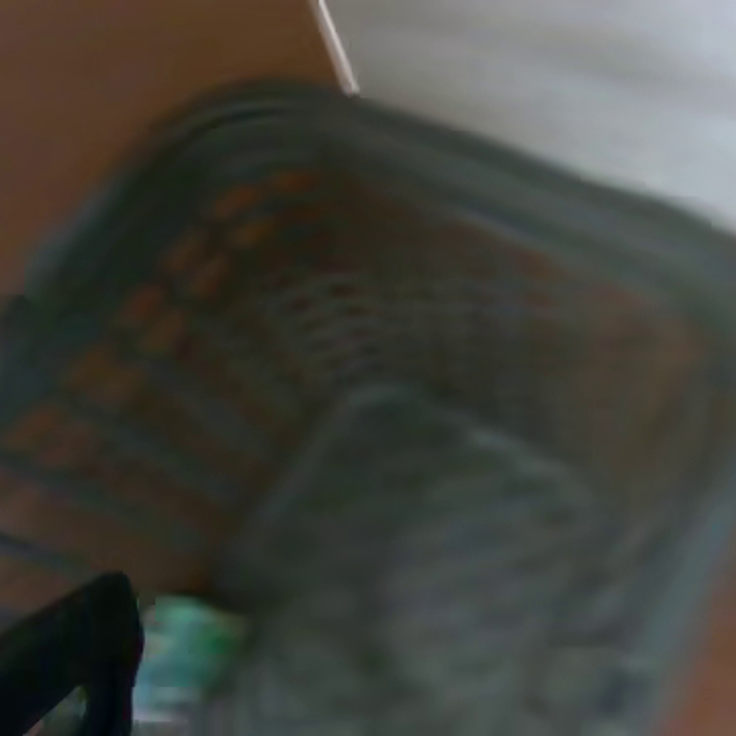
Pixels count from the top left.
The forward distance from the fingertips along the tool axis to the basket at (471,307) is 28 centimeters.
Relative to my fingers, the basket is on my right.
